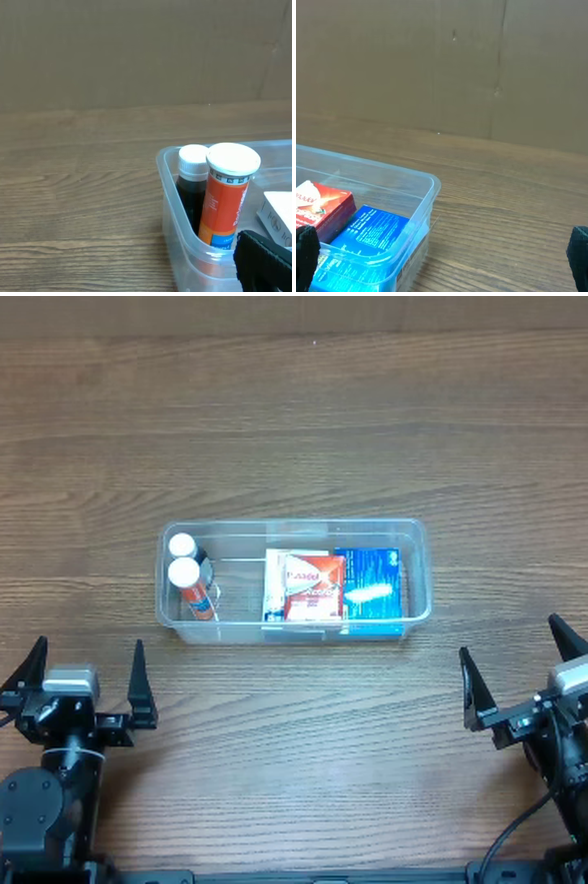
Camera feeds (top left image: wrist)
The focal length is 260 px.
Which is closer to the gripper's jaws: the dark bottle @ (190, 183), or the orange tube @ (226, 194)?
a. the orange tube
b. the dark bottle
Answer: a
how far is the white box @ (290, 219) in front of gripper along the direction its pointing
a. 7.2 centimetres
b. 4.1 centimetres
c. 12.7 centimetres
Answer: c
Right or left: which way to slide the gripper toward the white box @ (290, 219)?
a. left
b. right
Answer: b
